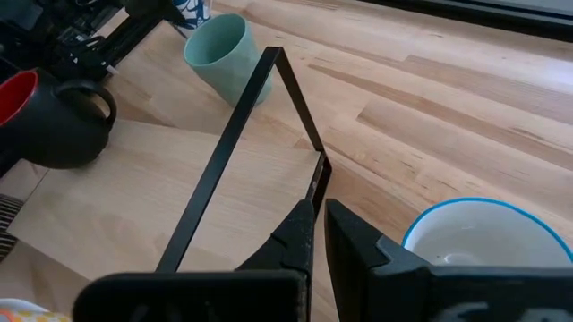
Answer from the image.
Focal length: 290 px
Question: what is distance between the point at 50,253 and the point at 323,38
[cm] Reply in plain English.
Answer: The straight-line distance between the point at 50,253 and the point at 323,38 is 45.5 cm.

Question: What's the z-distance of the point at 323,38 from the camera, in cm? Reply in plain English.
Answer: The point at 323,38 is at a depth of 43.1 cm.

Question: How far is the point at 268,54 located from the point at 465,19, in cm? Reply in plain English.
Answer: A string stretched from the point at 268,54 to the point at 465,19 would measure 31.7 cm.

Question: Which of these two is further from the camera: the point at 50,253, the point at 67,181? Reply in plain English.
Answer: Between the point at 50,253 and the point at 67,181, the one lying at greater depth is the point at 67,181.

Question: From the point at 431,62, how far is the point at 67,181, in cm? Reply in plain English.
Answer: Measured point to point, the point at 431,62 and the point at 67,181 are 50.5 cm apart.

